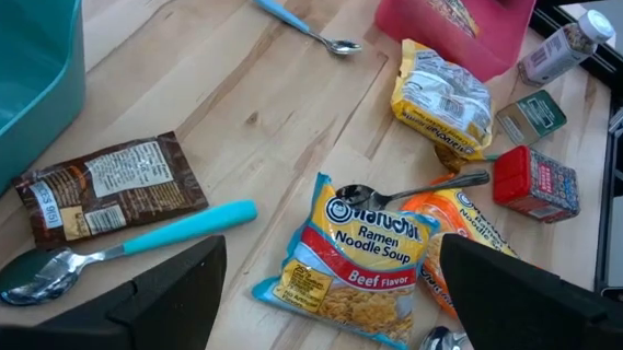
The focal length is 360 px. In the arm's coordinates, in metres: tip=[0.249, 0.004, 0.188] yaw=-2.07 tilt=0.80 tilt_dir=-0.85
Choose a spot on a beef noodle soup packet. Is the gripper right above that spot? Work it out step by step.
Beef noodle soup packet: pixel (360, 255)
Where the gripper would land: (234, 300)
Error right in the picture ~ 0.087 m
Error up in the picture ~ 0.031 m
Picture right, in the arm's axes = (cos(yaw), sin(yaw)) = (cos(-2.07), sin(-2.07)) = (-0.479, -0.878)
Picture up, in the arm's axes = (-sin(yaw), cos(yaw)) = (0.878, -0.479)
Move = error right * picture right + error up * picture up = 0.087 * (-0.479, -0.878) + 0.031 * (0.878, -0.479) = (-0.014, -0.091) m
New position = tip + move = (0.249, 0.004) + (-0.014, -0.091) = (0.235, -0.087) m
Length of the move = sqrt((-0.014)**2 + (-0.091)**2) = 0.092 m
Lined up (within 0.02 m)? 0.092 >= 0.02, so no
